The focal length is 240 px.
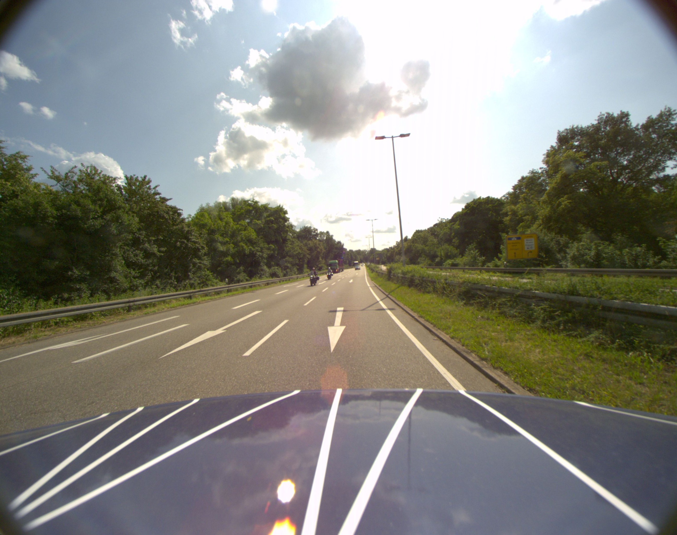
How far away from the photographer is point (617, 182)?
25.2 metres

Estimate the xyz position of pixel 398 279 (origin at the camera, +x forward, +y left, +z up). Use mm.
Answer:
(17044, -4181, -649)

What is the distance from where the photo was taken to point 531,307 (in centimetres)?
497

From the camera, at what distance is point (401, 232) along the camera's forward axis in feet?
52.8

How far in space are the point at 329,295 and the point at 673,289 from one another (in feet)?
51.5

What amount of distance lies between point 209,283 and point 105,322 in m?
10.9

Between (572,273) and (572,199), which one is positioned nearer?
(572,273)

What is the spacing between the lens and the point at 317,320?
772 cm

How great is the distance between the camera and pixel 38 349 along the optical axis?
21.0 ft

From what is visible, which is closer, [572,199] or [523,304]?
[523,304]

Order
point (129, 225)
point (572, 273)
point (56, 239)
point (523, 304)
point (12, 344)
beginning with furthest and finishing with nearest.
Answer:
point (572, 273), point (129, 225), point (56, 239), point (12, 344), point (523, 304)

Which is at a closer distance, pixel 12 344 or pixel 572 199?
pixel 12 344

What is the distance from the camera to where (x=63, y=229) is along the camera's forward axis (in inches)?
412

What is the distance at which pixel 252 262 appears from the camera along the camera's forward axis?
3307 cm

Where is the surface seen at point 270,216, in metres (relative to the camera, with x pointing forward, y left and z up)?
(40.68, 11.84, 9.09)

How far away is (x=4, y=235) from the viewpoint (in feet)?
30.0

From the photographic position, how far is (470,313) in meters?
6.55

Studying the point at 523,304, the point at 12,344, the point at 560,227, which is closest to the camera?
the point at 523,304

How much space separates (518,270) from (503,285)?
17.4 metres

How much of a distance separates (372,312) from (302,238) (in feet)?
221

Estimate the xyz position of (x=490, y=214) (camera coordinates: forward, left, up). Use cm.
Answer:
(6766, -4297, 1570)

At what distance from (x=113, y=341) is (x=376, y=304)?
8.81 m

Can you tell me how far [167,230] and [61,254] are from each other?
25.7 feet
